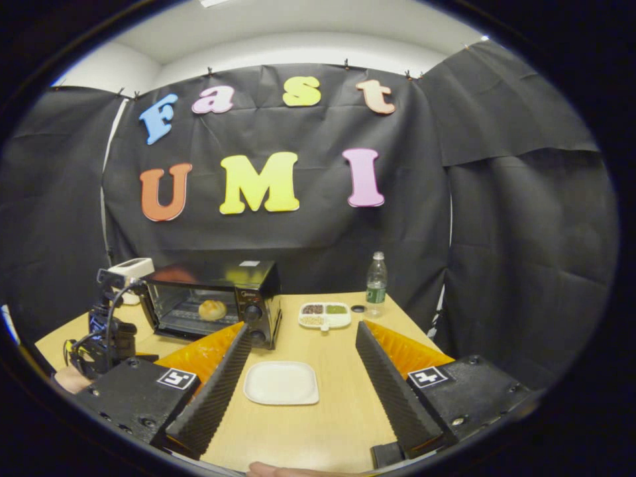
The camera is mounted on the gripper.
<question>Relative to the camera, is the empty white plate @ (281, 382) nearer than the bun @ (212, 309)? Format: JSON</question>
<answer>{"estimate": true}</answer>
<question>Say whether the oven @ (263, 291) sits closer to the lens than the small divided dish @ (324, 315) does. Format: JSON</question>
<answer>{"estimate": true}</answer>
<question>Point (449, 321) is how far from the camera? (in inches) Round it. Format: JSON</question>
<answer>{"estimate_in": 34}</answer>
<question>What's the depth to point (233, 146)? (in inches) Round it. Format: JSON</question>
<answer>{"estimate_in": 36}</answer>
